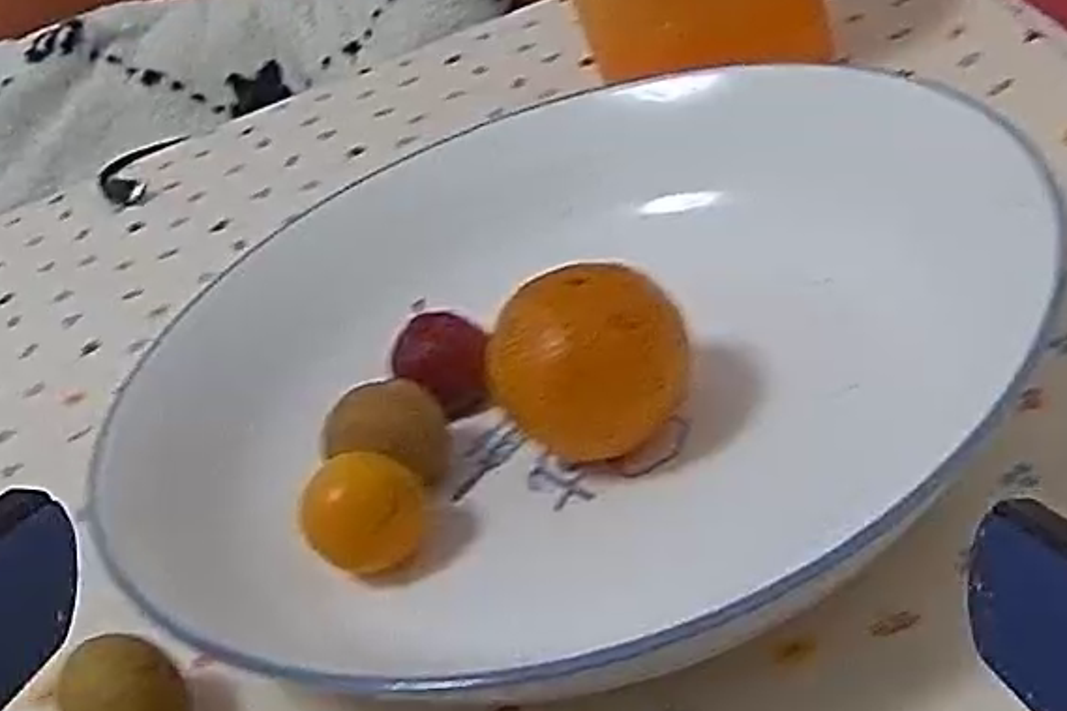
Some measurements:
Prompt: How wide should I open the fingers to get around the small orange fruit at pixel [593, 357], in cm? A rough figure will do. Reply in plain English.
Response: roughly 4 centimeters

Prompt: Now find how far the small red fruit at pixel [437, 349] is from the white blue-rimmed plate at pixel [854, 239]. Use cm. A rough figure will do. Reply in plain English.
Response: That's roughly 9 centimeters.

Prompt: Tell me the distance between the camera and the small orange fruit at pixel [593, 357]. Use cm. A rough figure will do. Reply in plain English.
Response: 26 centimeters or so.

